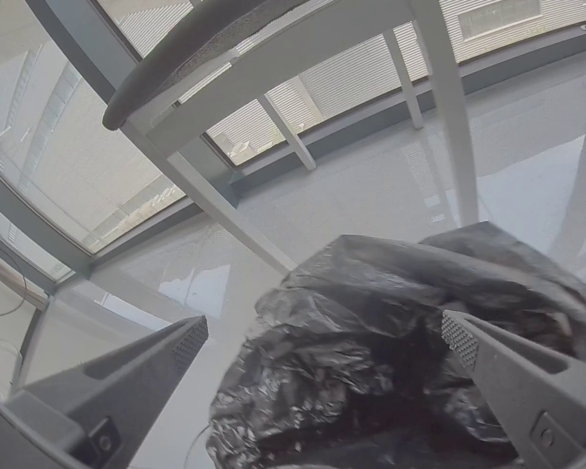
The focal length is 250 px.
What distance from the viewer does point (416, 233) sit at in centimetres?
42.0

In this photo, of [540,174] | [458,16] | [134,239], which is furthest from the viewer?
[134,239]

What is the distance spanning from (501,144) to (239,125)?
72.0 centimetres

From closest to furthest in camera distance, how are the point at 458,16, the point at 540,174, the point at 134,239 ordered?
the point at 540,174 → the point at 458,16 → the point at 134,239

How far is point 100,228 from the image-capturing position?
119.3 centimetres

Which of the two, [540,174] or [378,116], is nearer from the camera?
[540,174]

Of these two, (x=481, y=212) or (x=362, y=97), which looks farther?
(x=362, y=97)

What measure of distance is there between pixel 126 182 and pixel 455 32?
1.280 m

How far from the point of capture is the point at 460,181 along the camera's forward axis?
0.262 meters

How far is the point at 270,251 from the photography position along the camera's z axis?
42.9 centimetres

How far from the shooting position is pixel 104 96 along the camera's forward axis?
1.668 ft

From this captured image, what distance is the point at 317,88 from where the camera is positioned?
0.619m

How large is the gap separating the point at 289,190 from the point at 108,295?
1056 millimetres

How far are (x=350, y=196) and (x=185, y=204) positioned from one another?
67.7 centimetres

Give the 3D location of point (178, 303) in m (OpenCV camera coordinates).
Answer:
(-0.339, 0.209, 0.720)

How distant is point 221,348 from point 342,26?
1.957ft

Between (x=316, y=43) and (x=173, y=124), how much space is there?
0.585 feet

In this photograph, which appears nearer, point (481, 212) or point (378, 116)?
point (481, 212)

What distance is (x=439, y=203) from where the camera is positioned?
419 millimetres

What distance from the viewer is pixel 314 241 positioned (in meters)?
0.555

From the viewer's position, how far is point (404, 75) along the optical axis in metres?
0.471

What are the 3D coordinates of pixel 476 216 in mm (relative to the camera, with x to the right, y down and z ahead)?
(258, -18, 300)

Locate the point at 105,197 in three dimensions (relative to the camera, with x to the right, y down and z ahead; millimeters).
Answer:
(-865, -142, 1009)
